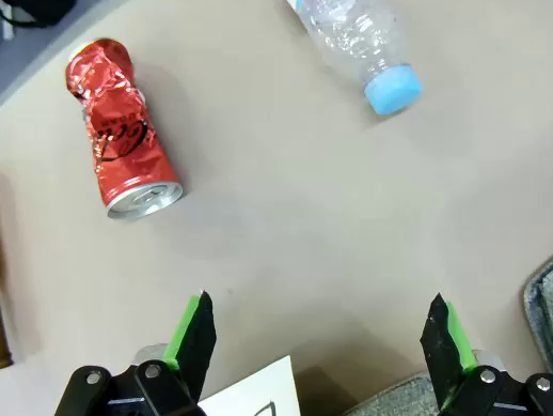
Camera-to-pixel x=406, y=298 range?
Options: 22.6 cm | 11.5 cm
22.6 cm
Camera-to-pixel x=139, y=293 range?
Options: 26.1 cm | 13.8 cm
26.1 cm
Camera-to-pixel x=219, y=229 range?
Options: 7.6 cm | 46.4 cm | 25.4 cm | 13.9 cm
25.4 cm
